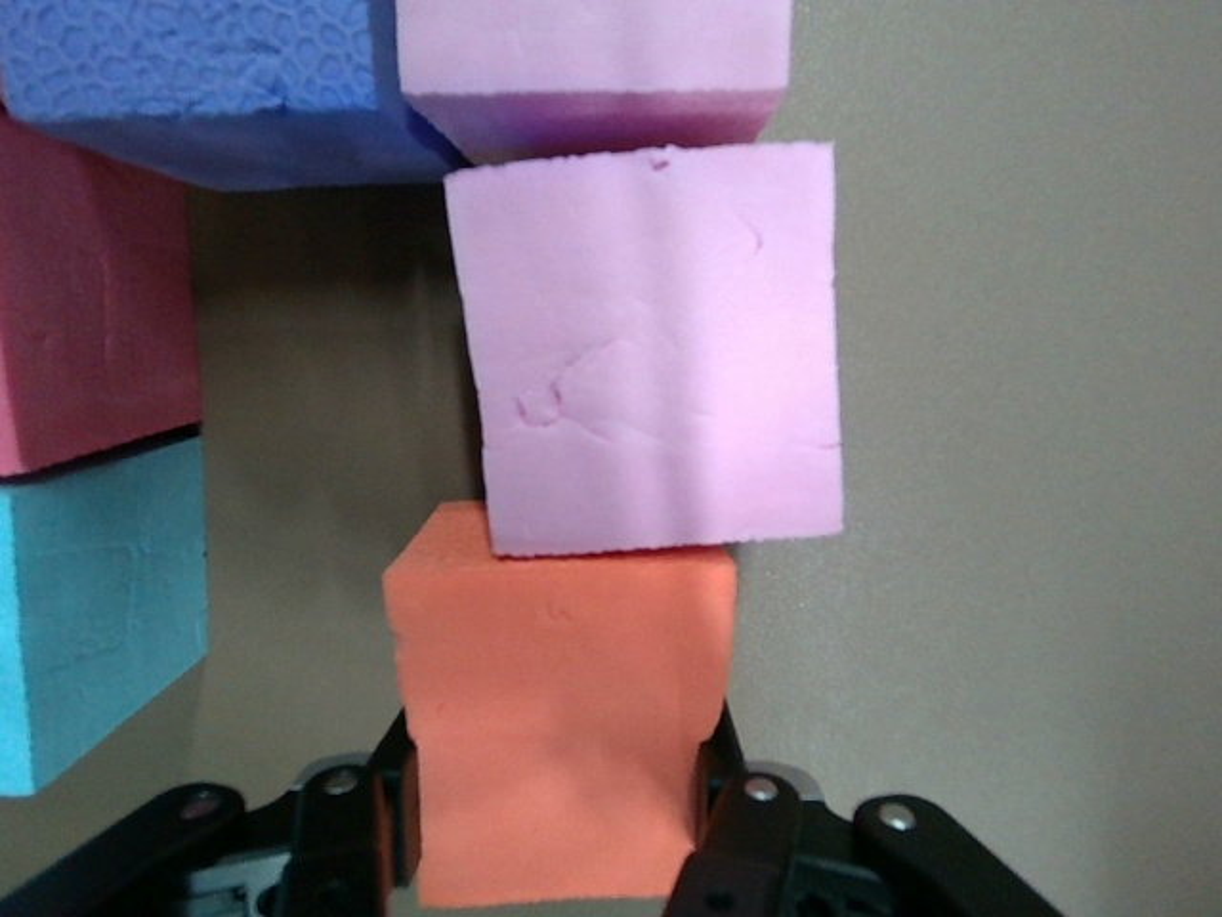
Q1. the move from the orange block at (558, 698) to the pink block at (659, 365) in camera left/right, up/down, forward/back?
A1. right 1.7 cm, up 5.5 cm and back 0.8 cm

Q2. Does the pink block at (659, 365) have a width larger than 4.1 cm?
A2. yes

